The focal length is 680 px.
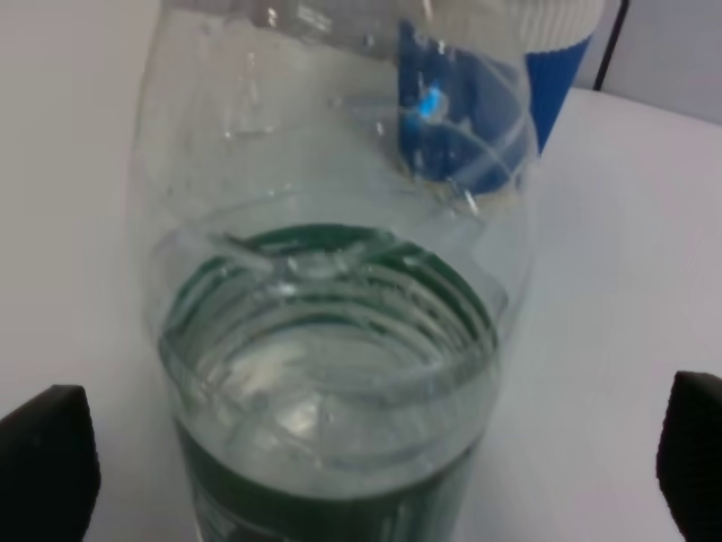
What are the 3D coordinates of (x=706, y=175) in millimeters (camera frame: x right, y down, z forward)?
(139, -40, 274)

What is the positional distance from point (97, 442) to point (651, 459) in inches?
5.48

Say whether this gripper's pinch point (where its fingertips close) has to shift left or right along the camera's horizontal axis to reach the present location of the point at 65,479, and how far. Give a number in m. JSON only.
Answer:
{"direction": "left", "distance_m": 0.050}

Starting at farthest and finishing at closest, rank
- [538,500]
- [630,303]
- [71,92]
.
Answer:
[71,92], [630,303], [538,500]

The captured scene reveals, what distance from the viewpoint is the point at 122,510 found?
157 millimetres

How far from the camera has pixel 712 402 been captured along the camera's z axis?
4.21 inches

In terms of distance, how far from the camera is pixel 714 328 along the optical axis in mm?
207

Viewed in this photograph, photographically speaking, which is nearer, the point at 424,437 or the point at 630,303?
the point at 424,437

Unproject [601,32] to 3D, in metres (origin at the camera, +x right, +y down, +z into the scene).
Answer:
(0.113, -0.113, 0.318)

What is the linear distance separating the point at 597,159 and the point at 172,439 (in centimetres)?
19.6

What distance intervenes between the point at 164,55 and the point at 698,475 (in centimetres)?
30.1

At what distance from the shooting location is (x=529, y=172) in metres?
0.265

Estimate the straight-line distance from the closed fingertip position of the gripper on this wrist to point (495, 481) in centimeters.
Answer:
5.6

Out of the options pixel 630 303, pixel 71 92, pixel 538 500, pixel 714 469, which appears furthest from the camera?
pixel 71 92

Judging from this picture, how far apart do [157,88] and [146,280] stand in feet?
0.421

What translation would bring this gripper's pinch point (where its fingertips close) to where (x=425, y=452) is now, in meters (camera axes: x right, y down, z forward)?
(0.012, 0.013, 0.051)

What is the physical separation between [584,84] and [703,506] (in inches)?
10.65

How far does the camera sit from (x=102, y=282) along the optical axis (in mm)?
215

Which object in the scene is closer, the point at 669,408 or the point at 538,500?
the point at 669,408

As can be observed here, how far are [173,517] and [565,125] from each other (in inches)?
8.86

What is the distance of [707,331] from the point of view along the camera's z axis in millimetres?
206

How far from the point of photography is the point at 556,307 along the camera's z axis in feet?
0.683

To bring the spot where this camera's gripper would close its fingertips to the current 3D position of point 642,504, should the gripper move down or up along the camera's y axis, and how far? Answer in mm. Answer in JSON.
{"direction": "down", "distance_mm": 24}

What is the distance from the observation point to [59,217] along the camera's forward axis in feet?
0.792

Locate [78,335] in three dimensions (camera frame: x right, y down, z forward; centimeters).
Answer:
(-8.0, 1.7, 19.7)

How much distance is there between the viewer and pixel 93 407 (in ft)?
0.585

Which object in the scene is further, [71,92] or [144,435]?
[71,92]
